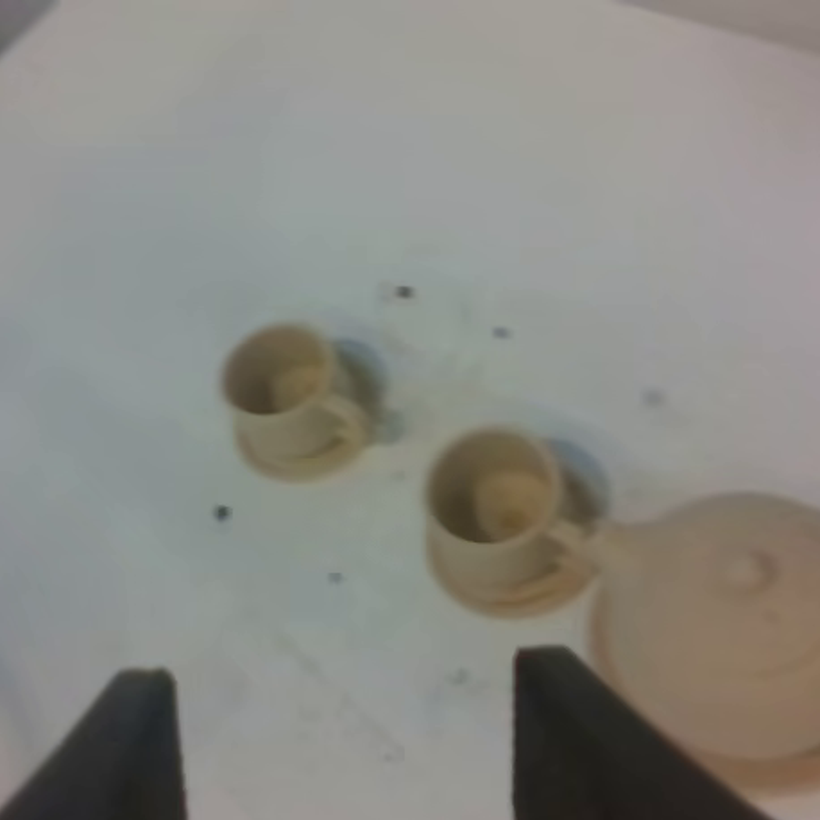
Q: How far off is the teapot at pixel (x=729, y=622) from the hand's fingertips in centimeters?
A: The Euclidean distance from the gripper fingertips to the teapot at pixel (x=729, y=622) is 26.0 centimeters.
